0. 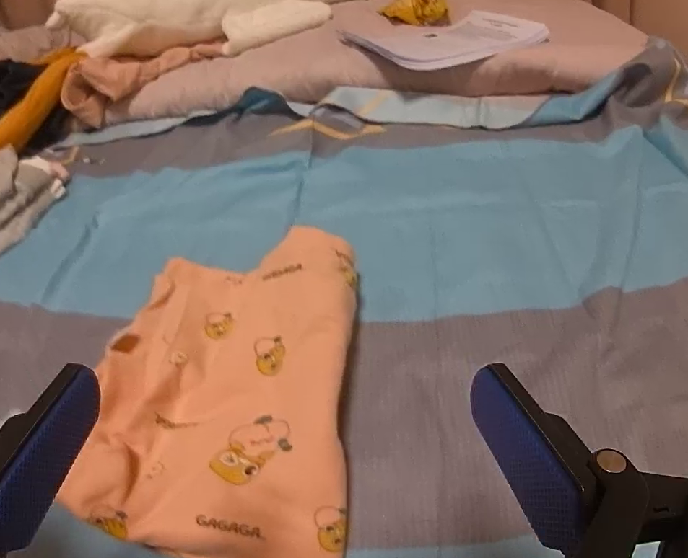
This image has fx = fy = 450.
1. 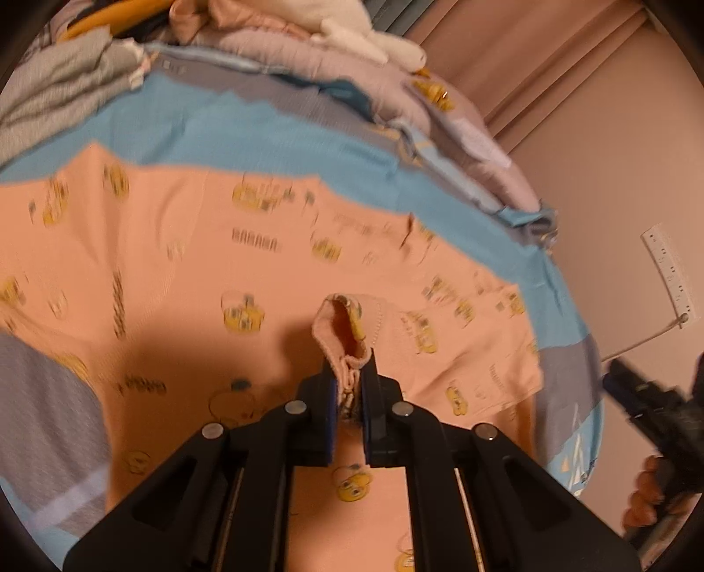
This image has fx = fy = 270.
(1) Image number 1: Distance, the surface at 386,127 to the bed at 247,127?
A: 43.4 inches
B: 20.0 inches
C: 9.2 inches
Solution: C
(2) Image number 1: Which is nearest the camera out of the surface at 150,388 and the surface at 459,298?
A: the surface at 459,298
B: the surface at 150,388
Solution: B
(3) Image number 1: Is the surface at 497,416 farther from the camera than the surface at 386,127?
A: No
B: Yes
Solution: A
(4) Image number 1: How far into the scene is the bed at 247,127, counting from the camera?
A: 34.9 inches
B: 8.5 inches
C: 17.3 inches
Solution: B
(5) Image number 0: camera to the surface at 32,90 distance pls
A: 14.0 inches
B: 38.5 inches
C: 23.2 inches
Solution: C
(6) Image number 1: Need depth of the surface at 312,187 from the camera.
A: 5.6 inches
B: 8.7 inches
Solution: B
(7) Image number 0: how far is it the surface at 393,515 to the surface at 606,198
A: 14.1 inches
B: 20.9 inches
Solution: A
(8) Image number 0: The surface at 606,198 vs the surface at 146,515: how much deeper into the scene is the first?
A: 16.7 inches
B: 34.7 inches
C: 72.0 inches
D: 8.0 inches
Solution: D
